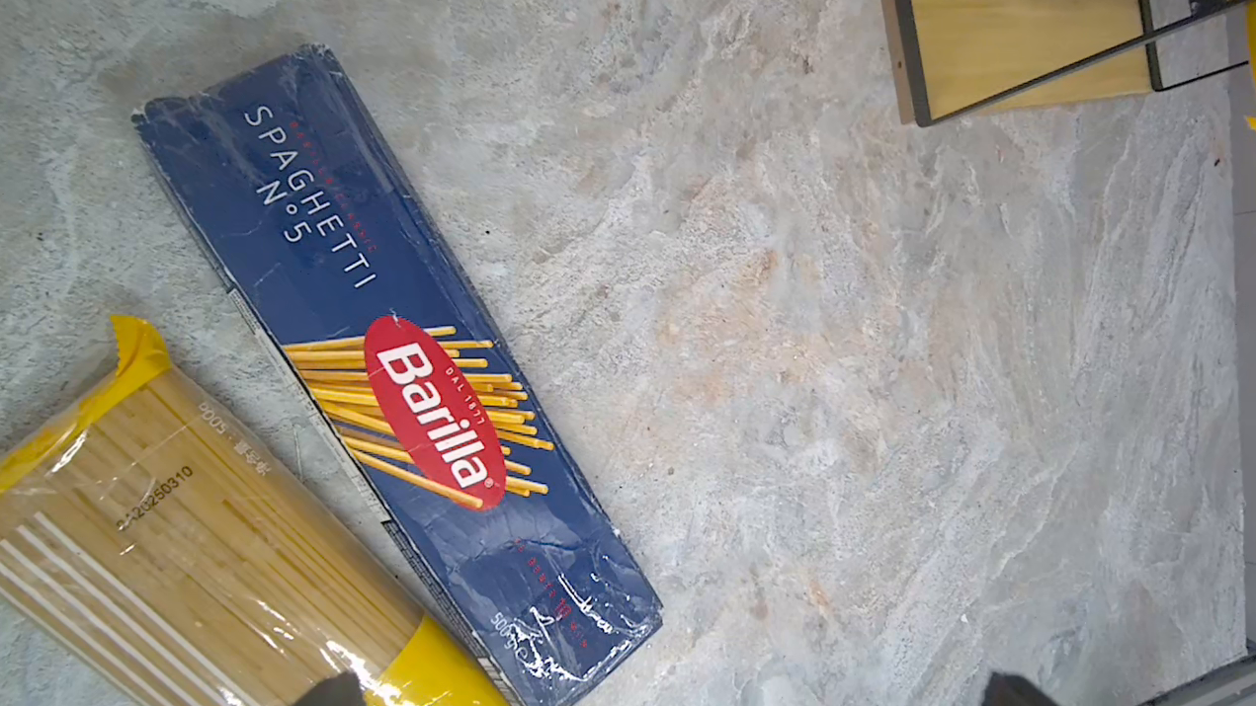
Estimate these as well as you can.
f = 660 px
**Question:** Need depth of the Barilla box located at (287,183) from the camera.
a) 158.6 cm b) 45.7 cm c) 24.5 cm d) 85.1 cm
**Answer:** c)

